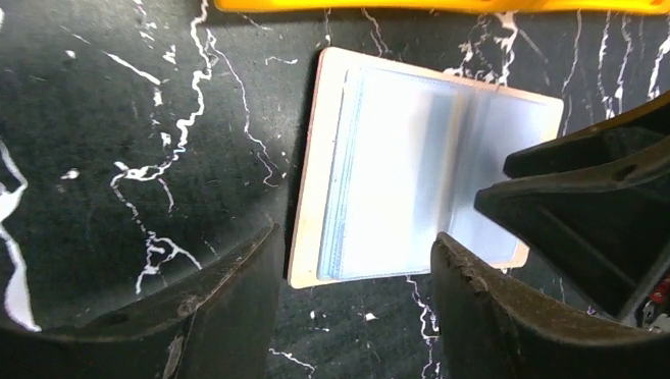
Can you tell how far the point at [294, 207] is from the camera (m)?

About 0.194 m.

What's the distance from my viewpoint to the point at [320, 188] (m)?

I'd estimate 0.190 m.

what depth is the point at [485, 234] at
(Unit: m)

I'd say 0.247 m.

